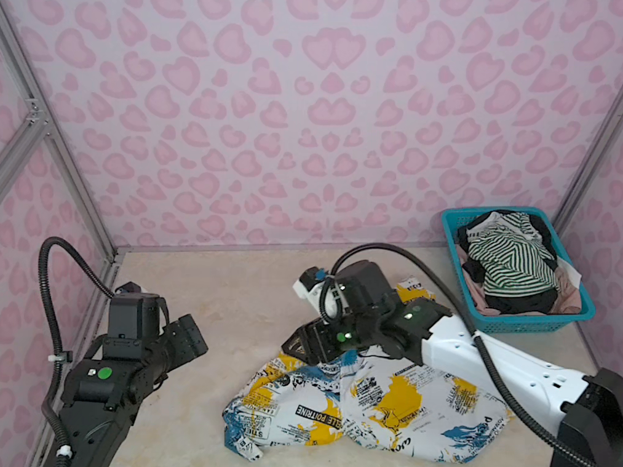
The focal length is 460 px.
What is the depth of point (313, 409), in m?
0.88
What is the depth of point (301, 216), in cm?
119.2
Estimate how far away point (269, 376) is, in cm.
94.1
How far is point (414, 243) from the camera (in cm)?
127.1
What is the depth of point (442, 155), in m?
1.06
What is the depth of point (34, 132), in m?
0.89
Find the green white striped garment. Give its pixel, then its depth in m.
(511, 255), 1.001 m
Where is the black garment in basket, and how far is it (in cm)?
(536, 302), 97.9 cm
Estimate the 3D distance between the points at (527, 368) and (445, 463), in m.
0.41
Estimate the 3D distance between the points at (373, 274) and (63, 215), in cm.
78.9
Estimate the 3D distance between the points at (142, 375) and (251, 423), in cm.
37.9
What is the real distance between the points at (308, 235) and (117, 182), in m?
0.49
